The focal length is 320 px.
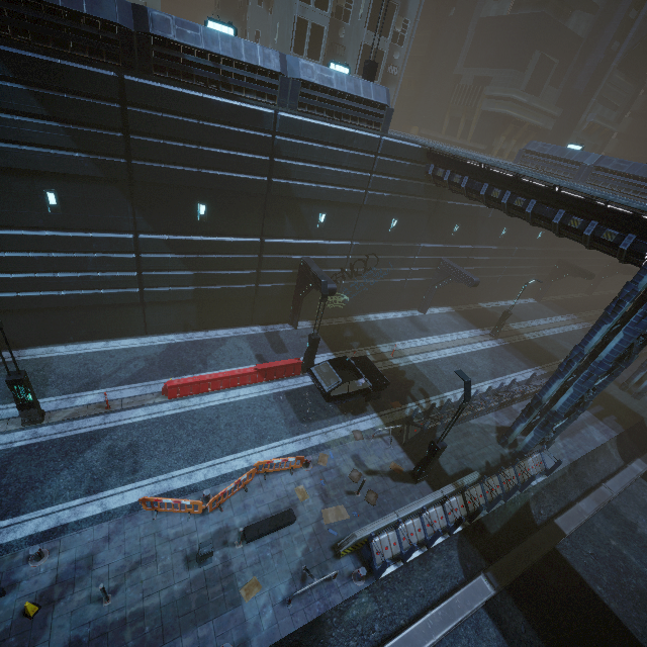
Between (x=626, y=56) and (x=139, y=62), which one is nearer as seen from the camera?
(x=139, y=62)

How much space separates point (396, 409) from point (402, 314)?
10920mm

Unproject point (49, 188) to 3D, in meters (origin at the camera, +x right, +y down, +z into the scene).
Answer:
(-10.73, -5.28, 12.65)

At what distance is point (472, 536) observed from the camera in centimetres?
1335

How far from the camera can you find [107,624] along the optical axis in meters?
8.70

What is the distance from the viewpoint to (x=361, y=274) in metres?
22.6

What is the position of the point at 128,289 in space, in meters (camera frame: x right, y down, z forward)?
(-9.68, -1.68, 16.09)

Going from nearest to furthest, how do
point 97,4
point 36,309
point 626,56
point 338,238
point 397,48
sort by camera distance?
point 97,4 < point 36,309 < point 338,238 < point 397,48 < point 626,56

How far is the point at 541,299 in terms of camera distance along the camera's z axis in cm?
3622

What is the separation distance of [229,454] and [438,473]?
30.8ft

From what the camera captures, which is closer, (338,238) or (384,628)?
(384,628)

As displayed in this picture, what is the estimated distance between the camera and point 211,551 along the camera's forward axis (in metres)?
9.74

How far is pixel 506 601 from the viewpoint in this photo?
1219cm

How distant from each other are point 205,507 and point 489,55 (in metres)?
53.1

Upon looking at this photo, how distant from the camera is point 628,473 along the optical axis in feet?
58.9

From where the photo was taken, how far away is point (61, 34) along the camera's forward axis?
10719mm

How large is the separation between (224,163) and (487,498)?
740 inches

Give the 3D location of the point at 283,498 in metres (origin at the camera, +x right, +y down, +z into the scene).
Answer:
(-1.53, 6.73, 12.41)

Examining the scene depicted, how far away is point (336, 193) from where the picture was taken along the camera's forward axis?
18.1m

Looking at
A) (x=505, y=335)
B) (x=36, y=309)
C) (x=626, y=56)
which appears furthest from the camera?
(x=626, y=56)

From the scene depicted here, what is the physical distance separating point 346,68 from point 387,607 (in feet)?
76.8

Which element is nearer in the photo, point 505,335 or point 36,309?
point 36,309

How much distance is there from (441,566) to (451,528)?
146 centimetres
